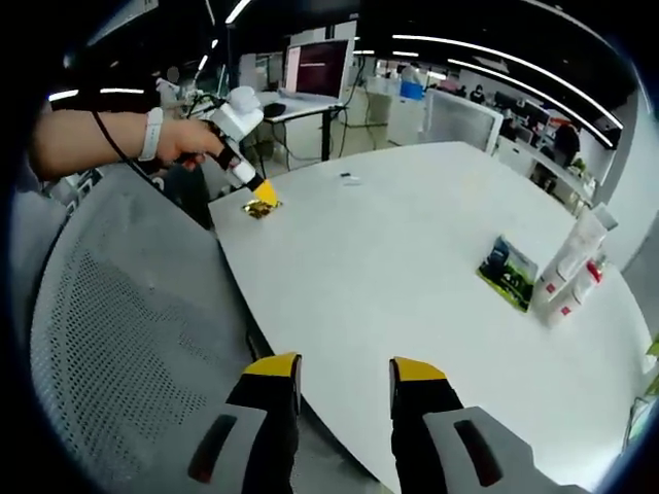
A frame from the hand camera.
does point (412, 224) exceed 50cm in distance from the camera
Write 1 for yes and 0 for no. 0
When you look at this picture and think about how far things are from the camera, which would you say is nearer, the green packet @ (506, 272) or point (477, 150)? The green packet @ (506, 272)
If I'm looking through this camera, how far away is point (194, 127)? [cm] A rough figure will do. 20cm
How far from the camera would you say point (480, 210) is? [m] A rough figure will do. 0.43m
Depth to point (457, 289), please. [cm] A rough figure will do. 28cm
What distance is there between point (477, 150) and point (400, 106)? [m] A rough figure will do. 2.04m
